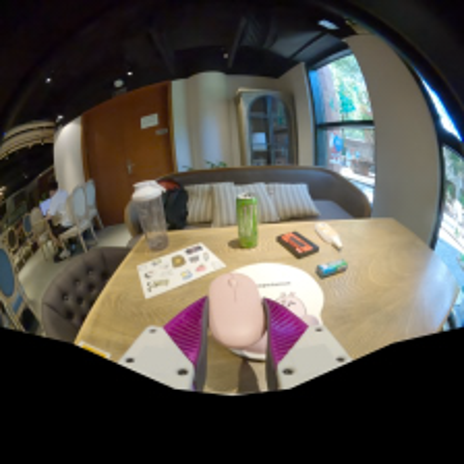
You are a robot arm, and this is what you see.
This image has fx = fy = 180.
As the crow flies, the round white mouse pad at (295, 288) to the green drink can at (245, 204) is 24.1 cm.
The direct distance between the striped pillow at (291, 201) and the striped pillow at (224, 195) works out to 48.6 cm.
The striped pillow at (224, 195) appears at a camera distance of 128.9 cm.
